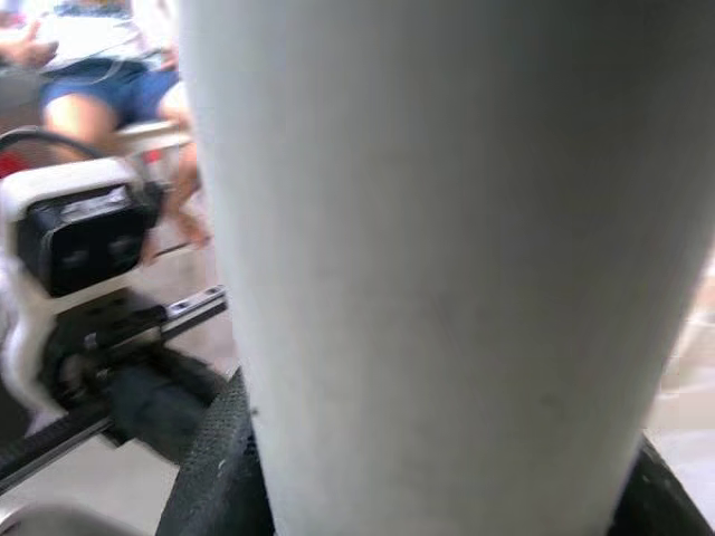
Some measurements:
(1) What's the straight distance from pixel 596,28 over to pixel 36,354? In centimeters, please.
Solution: Approx. 21.5 cm.
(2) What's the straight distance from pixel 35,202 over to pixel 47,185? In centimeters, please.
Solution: Approx. 0.7 cm.
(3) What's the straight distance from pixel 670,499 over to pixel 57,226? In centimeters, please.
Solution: Approx. 17.7 cm.
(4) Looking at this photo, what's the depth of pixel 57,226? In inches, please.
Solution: Approx. 6.0 in.
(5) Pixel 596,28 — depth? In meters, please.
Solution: Approx. 0.037 m.
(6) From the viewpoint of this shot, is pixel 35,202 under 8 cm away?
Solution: Nope.
